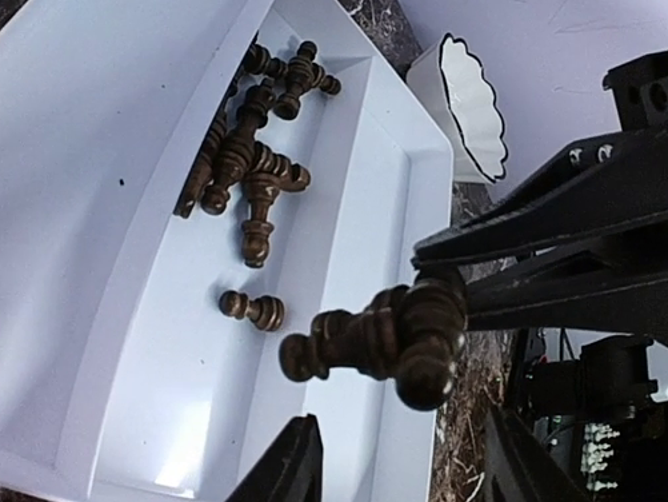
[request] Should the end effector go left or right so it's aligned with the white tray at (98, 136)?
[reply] Left
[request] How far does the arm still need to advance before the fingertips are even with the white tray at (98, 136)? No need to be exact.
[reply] 8 cm
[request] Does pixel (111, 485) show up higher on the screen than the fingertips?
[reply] No
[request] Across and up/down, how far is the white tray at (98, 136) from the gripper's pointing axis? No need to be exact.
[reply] Left by 12 cm, up by 5 cm
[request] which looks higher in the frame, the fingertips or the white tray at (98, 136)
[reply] The white tray at (98, 136)
